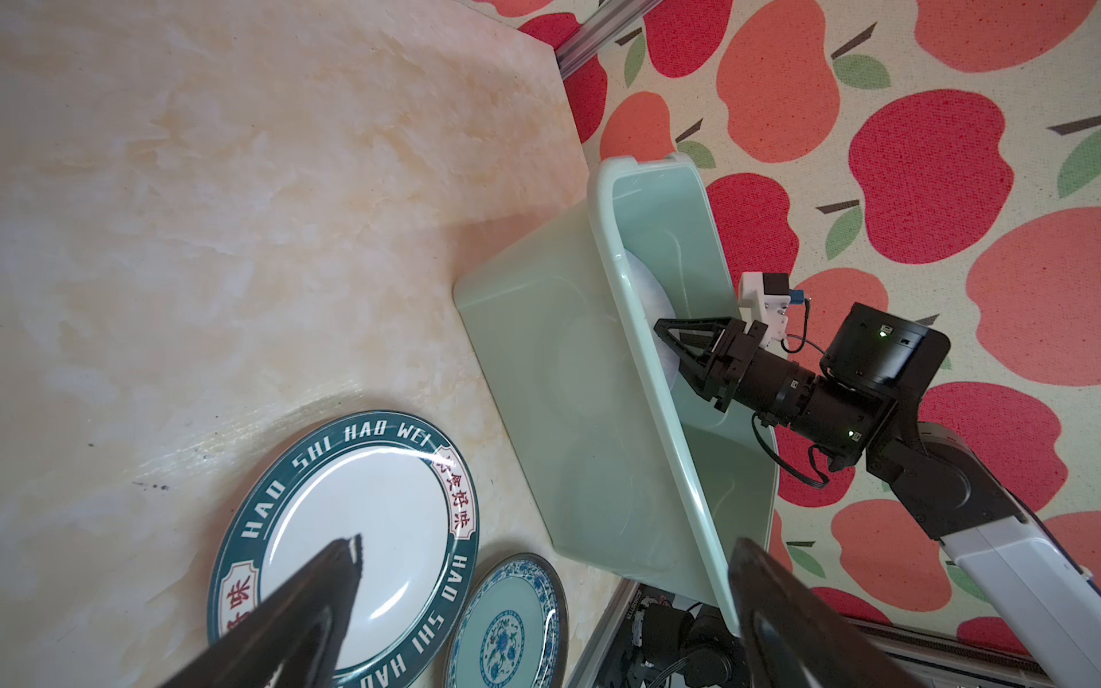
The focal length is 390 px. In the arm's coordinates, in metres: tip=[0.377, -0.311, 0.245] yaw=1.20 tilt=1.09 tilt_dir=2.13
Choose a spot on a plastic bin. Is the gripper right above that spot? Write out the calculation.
Plastic bin: pixel (651, 476)
Spot straight below the gripper: (271, 508)
Gap right in the picture ≈ 0.205 m
Gap up in the picture ≈ 0.015 m
Picture right, in the arm's axes = (cos(yaw), sin(yaw)) = (cos(1.20), sin(1.20)) = (0.362, 0.932)
Picture up, in the arm's axes = (-sin(yaw), cos(yaw)) = (-0.932, 0.362)
Move = gap right × picture right + gap up × picture up = 0.205 × (0.362, 0.932) + 0.015 × (-0.932, 0.362) = (0.060, 0.196) m
New position = tip + move = (0.377, -0.311) + (0.060, 0.196) = (0.437, -0.115) m
Length of the move = √(0.060² + 0.196²) = 0.205 m
Lined up (within 0.02 m)? 0.205 ≥ 0.02, so no
